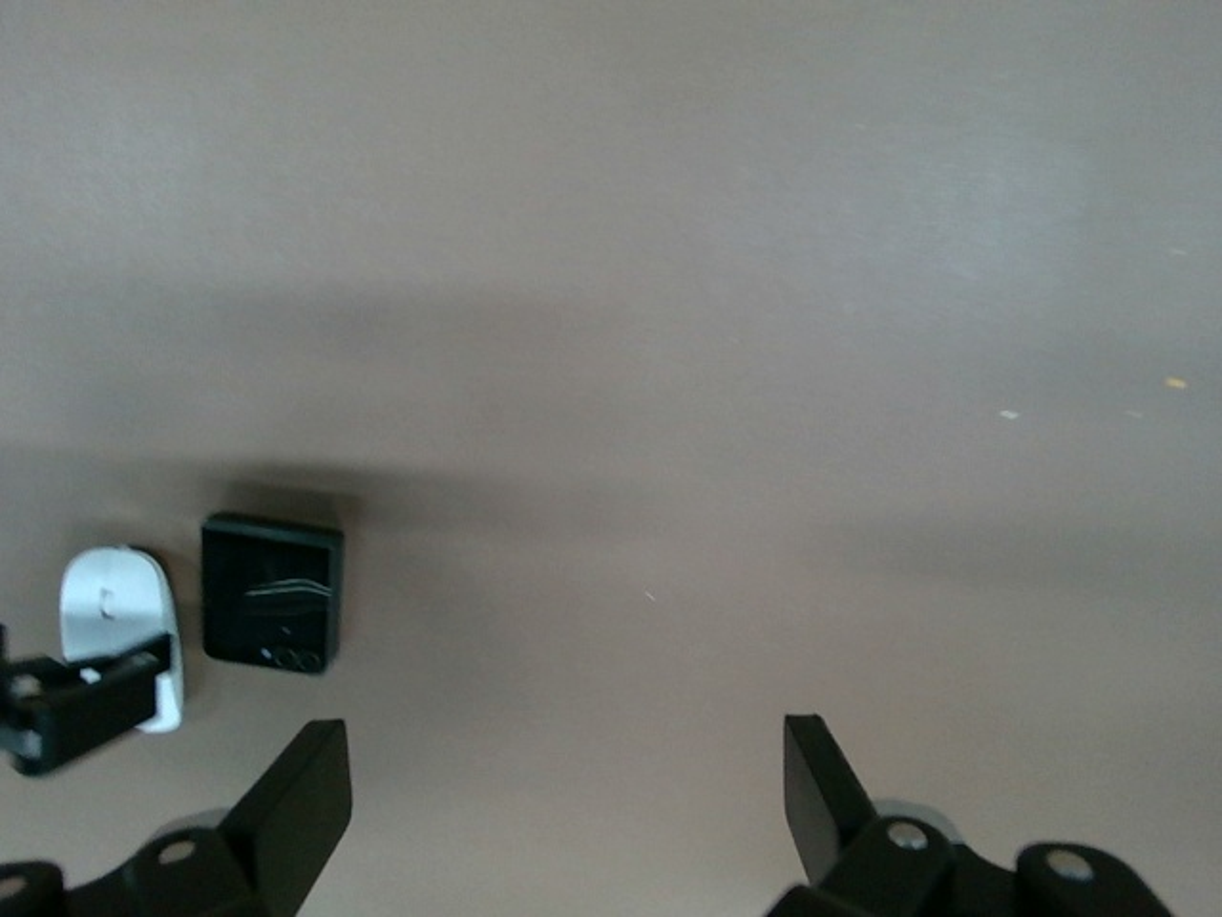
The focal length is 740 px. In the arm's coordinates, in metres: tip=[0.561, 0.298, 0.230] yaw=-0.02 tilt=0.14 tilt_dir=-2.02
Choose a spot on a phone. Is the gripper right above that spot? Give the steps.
Phone: at (273, 589)
Going straight down, the gripper lands at: (616, 469)
Error right in the image ≈ -0.184 m
Error up in the image ≈ -0.062 m
Image right, in the arm's axes = (cos(yaw), sin(yaw)) = (cos(-0.02), sin(-0.02)) = (1.000, -0.020)
Image up, in the arm's axes = (-sin(yaw), cos(yaw)) = (0.020, 1.000)
Move = error right * image right + error up * image up = -0.184 * (1.000, -0.020) + (-0.062) * (0.020, 1.000) = (-0.185, -0.058) m
Target = tip + move = (0.561, 0.298) + (-0.185, -0.058) = (0.376, 0.240) m
Length of the move = sqrt((-0.185)^2 + (-0.058)^2) = 0.194 m
Lined up (within 0.02 m)? 0.194 >= 0.02, so no
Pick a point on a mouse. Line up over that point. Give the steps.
Mouse: at (121, 618)
Going straight down, the gripper lands at: (616, 469)
Error right in the image ≈ -0.267 m
Error up in the image ≈ -0.076 m
Image right, in the arm's axes = (cos(yaw), sin(yaw)) = (cos(-0.02), sin(-0.02)) = (1.000, -0.020)
Image up, in the arm's axes = (-sin(yaw), cos(yaw)) = (0.020, 1.000)
Move = error right * image right + error up * image up = -0.267 * (1.000, -0.020) + (-0.076) * (0.020, 1.000) = (-0.269, -0.071) m
Target = tip + move = (0.561, 0.298) + (-0.269, -0.071) = (0.292, 0.227) m
Length of the move = sqrt((-0.269)^2 + (-0.071)^2) = 0.278 m
Lined up before moving (within 0.02 m)? 0.278 >= 0.02, so no
